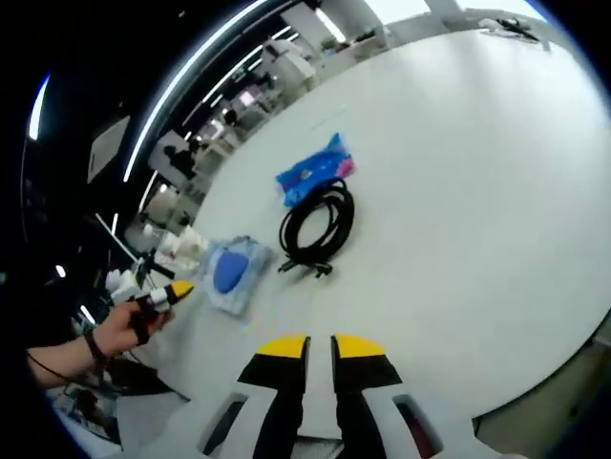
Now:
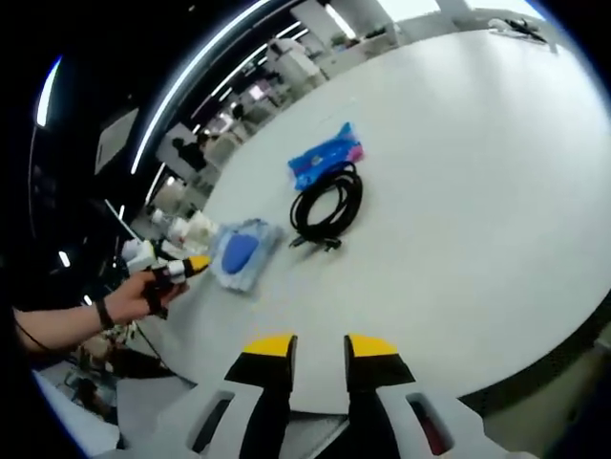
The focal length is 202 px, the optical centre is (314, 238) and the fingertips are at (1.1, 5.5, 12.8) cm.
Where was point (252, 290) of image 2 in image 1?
[244, 313]
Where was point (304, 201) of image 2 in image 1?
[293, 220]
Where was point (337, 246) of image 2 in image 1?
[328, 271]
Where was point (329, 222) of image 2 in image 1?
[320, 245]
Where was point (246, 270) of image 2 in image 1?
[237, 291]
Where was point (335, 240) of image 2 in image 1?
[326, 265]
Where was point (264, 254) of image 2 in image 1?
[255, 276]
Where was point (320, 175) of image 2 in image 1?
[309, 191]
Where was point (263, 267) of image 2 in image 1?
[254, 289]
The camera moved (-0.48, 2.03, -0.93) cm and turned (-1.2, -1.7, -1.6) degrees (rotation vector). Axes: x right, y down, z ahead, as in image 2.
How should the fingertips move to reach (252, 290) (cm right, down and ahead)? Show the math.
Same point in image 1: (244, 313)
Lens distortion: too large to triangulate
Depth by eye ≈ 26.2 cm
Right of the camera ≈ -8.6 cm
Down from the camera ≈ 7.2 cm
From the fingertips = (right, down, depth) − fingertips = (-8.6, 7.2, 26.2) − (1.1, 5.5, 12.8) = (-9.7, 1.7, 13.4) cm
Would closing now pinch that exact spot? no
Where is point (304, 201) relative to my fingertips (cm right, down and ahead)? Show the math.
Same point in image 1: (293, 220)
Lens distortion: small
Corrected for the turn = (293, 220) rotated by (1.2, 1.7, 1.6) degrees = (300, 215)
Parallax in y = 215 − 201 = 14 px
Pixels from centre = 215 − 238 = -23 px
Depth = (focal length × move down − pixels from centre × move ahead) / parallax = (202 × 2.03 − (-23) × (-0.93)) / 14 = (410.06 − 21.39) / 14 = 388.67 / 14 = 27.8 cm
Right of the camera = (x − centre x) × depth / focal length = (304 − 314) × 27.8 / 202 = -1.4 cm
Down from the camera = (y − centre y) × depth / focal length = (201 − 238) × 27.8 / 202 = -5.1 cm
From the fingertips = (right, down, depth) − fingertips = (-1.4, -5.1, 27.8) − (1.1, 5.5, 12.8) = (-2.5, -10.6, 15.0) cm
Would closing now pinch that exact spot? no
